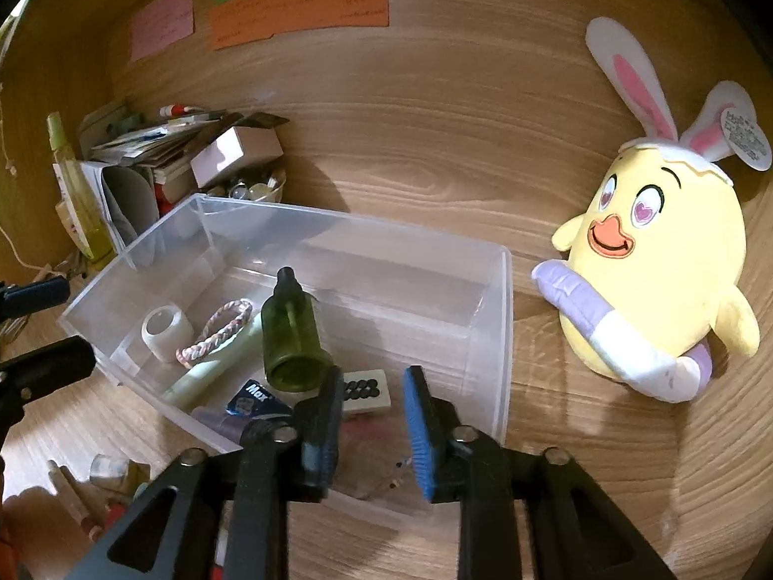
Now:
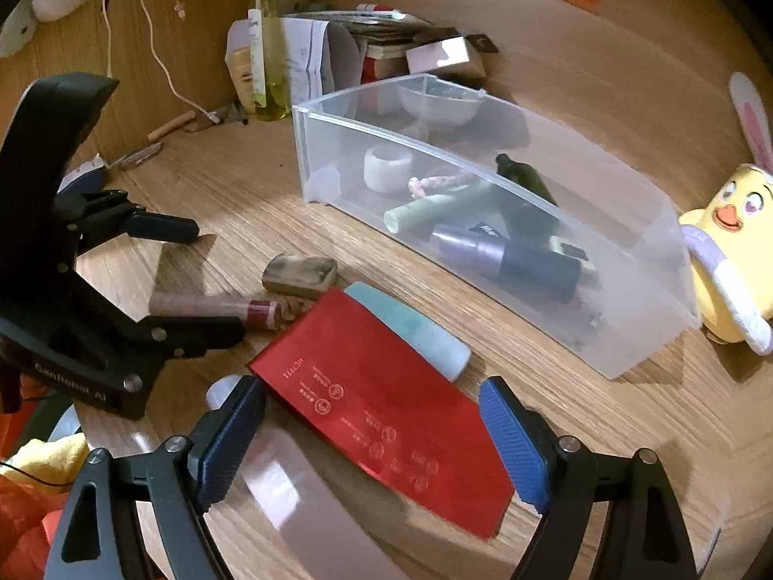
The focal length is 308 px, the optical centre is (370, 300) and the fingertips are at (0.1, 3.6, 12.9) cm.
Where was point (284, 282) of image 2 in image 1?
[103, 486]
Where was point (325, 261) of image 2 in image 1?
[122, 462]
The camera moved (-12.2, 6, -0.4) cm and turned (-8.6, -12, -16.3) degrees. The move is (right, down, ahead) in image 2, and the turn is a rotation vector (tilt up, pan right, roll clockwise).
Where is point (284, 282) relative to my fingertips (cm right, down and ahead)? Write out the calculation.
Match in image 1: (103, 486)
Lens distortion: too large to triangulate
Estimated depth ≈ 16.6 cm
Right of the camera = (x - centre x) · depth / focal length = (284 - 370) · 16.6 / 308 = -4.6 cm
Down from the camera = (y - centre y) · depth / focal length = (282 - 300) · 16.6 / 308 = -1.0 cm
From the fingertips = (right, down, depth) - fingertips = (-4.6, -1.0, 16.6) - (0.1, 3.6, 12.9) = (-4.7, -4.6, 3.7) cm
Would the fingertips close on that exact spot? no
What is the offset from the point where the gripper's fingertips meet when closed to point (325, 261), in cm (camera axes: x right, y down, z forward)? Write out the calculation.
Match in image 1: (122, 462)
Lens distortion: too large to triangulate
Estimated depth ≈ 17.5 cm
Right of the camera = (x - centre x) · depth / focal length = (325 - 370) · 17.5 / 308 = -2.6 cm
Down from the camera = (y - centre y) · depth / focal length = (261 - 300) · 17.5 / 308 = -2.2 cm
From the fingertips = (right, down, depth) - fingertips = (-2.6, -2.2, 17.5) - (0.1, 3.6, 12.9) = (-2.7, -5.8, 4.6) cm
Would the fingertips close on that exact spot? no
